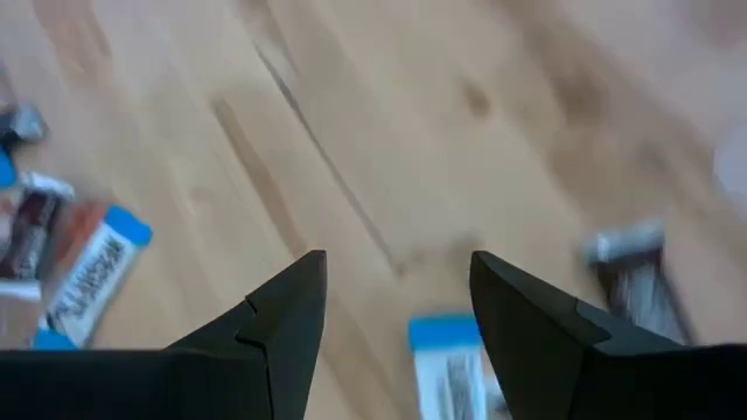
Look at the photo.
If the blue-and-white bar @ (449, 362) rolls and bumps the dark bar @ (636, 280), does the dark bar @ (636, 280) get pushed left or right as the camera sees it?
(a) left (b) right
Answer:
b
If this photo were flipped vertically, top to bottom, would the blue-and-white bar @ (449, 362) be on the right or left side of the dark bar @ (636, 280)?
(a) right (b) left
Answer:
b
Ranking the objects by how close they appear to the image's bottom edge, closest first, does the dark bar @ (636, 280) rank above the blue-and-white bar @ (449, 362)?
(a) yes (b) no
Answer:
b
